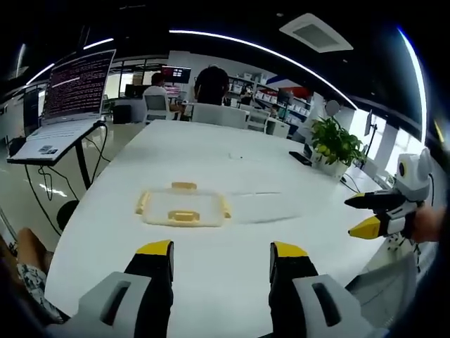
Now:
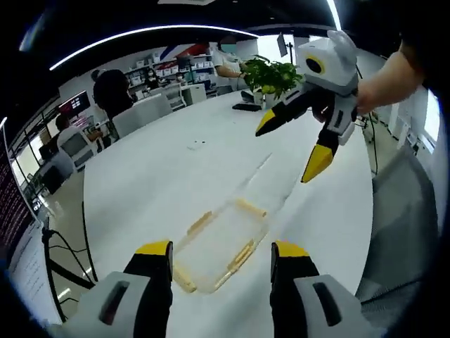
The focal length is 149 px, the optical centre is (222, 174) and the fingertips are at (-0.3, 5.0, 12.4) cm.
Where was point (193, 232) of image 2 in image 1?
[175, 189]
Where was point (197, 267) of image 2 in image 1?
[154, 206]
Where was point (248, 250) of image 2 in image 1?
[191, 218]
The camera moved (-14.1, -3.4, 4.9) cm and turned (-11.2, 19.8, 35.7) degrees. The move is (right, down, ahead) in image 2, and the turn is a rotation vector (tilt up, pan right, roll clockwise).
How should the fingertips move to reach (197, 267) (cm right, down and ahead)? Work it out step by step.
Same point in image 1: (154, 206)
Lens distortion: large, but it mostly cancels out here
With the camera's turn undone = (154, 206) rotated by (11.2, -19.8, -35.7) degrees = (118, 237)
Parallax in x = 118 − 197 = -79 px
Pixels from centre = 118 − 222 = -104 px
Depth = (focal length × move right − pixels from centre × move ahead) ÷ parallax = (149 × (-14.1) − (-104) × 4.9) ÷ (-79) = (-2100.9 − (-509.6)) ÷ (-79) = -1591.3 ÷ (-79) = 20.1 cm
Right of the camera ≈ -4.0 cm
Down from the camera ≈ 14.8 cm
From the fingertips = (right, down, depth) − fingertips = (-4.0, 14.8, 20.1) − (-0.3, 5.0, 12.4) = (-3.7, 9.8, 7.7) cm
Between the fingers? no
